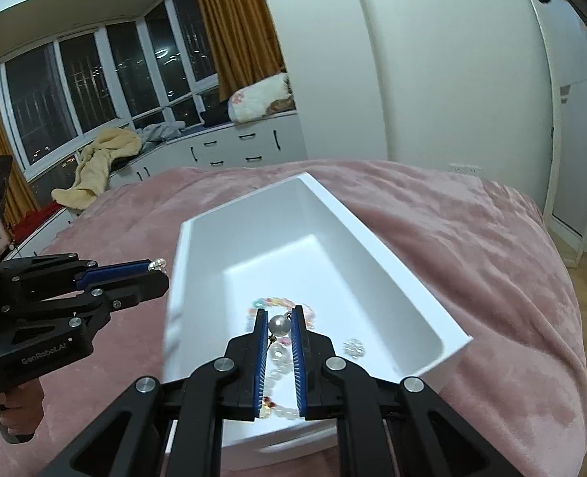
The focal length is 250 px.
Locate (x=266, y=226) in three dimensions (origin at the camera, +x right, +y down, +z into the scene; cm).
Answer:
(-3.8, -1.8, 35.7)

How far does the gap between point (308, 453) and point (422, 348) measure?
120mm

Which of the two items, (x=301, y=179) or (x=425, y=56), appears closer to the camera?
(x=301, y=179)

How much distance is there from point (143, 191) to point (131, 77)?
2.478 metres

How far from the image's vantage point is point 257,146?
1601 mm

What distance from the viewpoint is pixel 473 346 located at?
0.167 meters

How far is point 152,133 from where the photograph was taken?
1832 mm

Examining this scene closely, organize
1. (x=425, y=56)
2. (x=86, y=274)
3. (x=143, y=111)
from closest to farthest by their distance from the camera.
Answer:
(x=86, y=274) → (x=425, y=56) → (x=143, y=111)

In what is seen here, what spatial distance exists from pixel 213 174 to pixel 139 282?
667 millimetres

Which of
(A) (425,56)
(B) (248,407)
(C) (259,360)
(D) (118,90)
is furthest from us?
(D) (118,90)

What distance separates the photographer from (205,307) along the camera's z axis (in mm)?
239

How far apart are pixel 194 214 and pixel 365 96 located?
801mm

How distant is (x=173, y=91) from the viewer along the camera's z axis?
7.439ft

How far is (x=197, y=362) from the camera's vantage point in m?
0.166

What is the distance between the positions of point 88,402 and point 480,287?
19.43 inches

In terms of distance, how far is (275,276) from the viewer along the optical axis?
0.335 meters

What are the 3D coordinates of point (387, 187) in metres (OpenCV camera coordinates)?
(0.166, -0.091, 0.420)

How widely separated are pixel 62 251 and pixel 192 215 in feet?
2.024

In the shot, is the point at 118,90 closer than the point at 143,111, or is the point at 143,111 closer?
the point at 118,90

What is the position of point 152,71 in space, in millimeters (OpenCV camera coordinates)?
(-1580, -1966, 2111)

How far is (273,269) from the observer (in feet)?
1.139

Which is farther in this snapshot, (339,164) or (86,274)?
(339,164)

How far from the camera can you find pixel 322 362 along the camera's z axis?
3.17 inches
